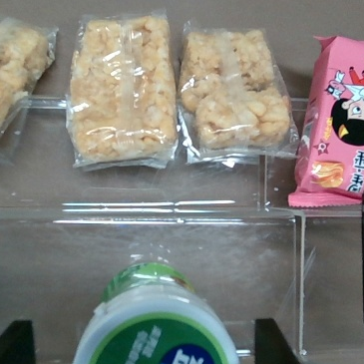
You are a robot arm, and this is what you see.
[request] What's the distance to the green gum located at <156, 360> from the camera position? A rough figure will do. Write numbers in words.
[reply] twelve centimetres
